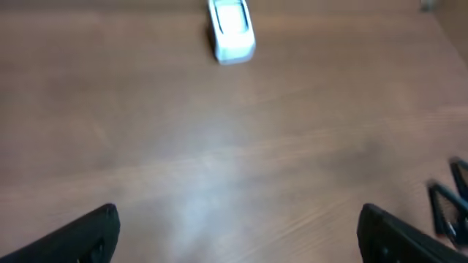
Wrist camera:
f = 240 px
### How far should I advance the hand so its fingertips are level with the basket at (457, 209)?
18.0 cm

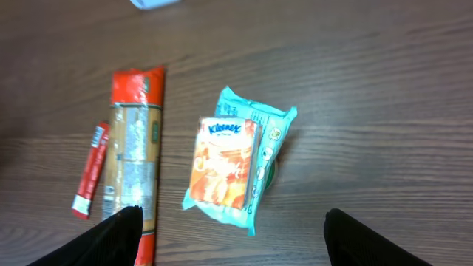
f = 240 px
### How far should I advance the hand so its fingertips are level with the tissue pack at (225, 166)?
10.0 cm

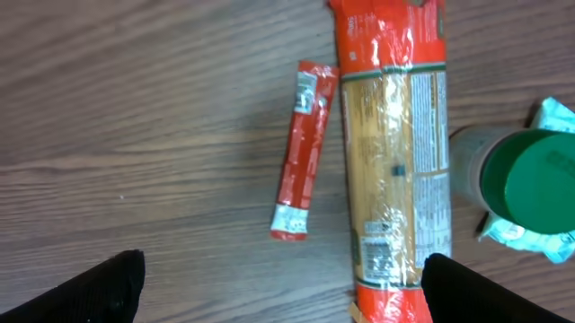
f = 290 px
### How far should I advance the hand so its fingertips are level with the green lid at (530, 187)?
8.5 cm

